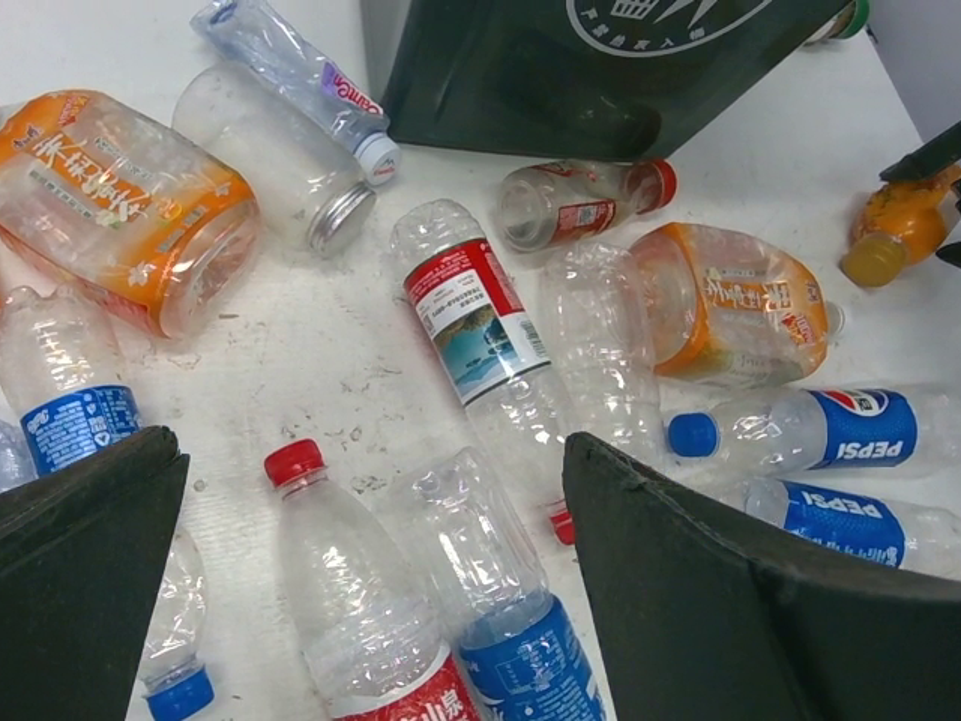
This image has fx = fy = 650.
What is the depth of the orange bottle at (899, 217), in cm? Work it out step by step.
Actual span ≈ 6.7 cm
Edge pixels: (875, 193), (934, 251)
Span in the image = √((934 − 875)² + (251 − 193)²) = 83 px
Distance from the camera = focal length × actual span / span in the image = 650 × 6.7 / 83 = 52.5 cm
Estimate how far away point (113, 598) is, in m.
0.113
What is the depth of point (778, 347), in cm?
46.6
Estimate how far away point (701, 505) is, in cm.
9.7
